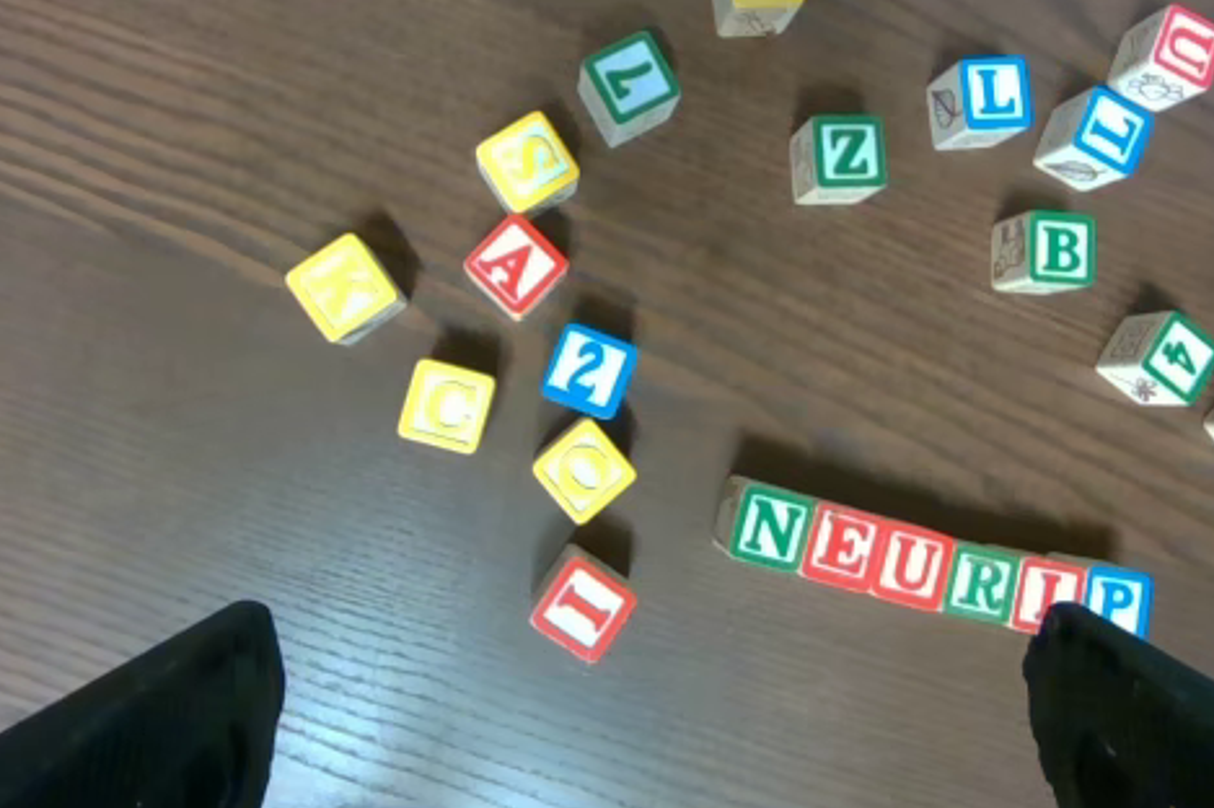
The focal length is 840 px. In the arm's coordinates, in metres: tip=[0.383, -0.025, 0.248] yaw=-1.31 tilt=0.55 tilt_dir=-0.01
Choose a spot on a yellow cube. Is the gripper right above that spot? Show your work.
Yellow cube: at (581, 470)
Where the gripper would land: (547, 486)
Error right in the picture ≈ 0.012 m
Error up in the picture ≈ 0.006 m
Picture right, in the arm's axes = (cos(yaw), sin(yaw)) = (cos(-1.31), sin(-1.31)) = (0.258, -0.966)
Picture up, in the arm's axes = (-sin(yaw), cos(yaw)) = (0.966, 0.258)
Move = error right × picture right + error up × picture up = 0.012 × (0.258, -0.966) + 0.006 × (0.966, 0.258) = (0.009, -0.010) m
Target = tip + move = (0.383, -0.025) + (0.009, -0.010) = (0.392, -0.035) m
Length of the move = √(0.009² + (-0.010)²) = 0.013 m
Lined up (within 0.02 m)? 0.013 < 0.02, so yes
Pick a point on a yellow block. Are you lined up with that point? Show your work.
Yellow block: at (449, 394)
Where the gripper would land: (547, 486)
Error right in the picture ≈ -0.038 m
Error up in the picture ≈ 0.034 m
Picture right, in the arm's axes = (cos(yaw), sin(yaw)) = (cos(-1.31), sin(-1.31)) = (0.258, -0.966)
Picture up, in the arm's axes = (-sin(yaw), cos(yaw)) = (0.966, 0.258)
Move = error right × picture right + error up × picture up = -0.038 × (0.258, -0.966) + 0.034 × (0.966, 0.258) = (0.023, 0.045) m
Target = tip + move = (0.383, -0.025) + (0.023, 0.045) = (0.406, 0.020) m
Length of the move = √(0.023² + 0.045²) = 0.051 m
Lined up (within 0.02 m)? 0.051 ≥ 0.02, so no
